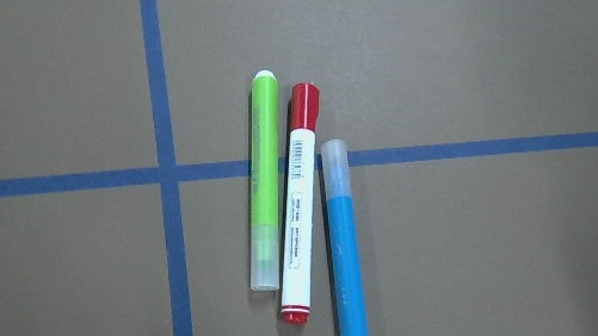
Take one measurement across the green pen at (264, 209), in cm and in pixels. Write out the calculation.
Physical span ≈ 13.2 cm
Edge pixels: (264, 70), (264, 290)
Span in pixels = 290 - 70 = 220 px
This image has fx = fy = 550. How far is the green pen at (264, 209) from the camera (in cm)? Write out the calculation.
Depth = focal length × physical span / span in pixels = 550 × 13.2 / 220 = 33.0 cm
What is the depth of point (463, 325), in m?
0.322
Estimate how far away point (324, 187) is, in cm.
33.3
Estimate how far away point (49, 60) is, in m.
0.327
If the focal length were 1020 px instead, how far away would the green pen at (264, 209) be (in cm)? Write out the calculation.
Depth = focal length × physical span / span in pixels = 1020 × 13.2 / 220 = 61.2 cm
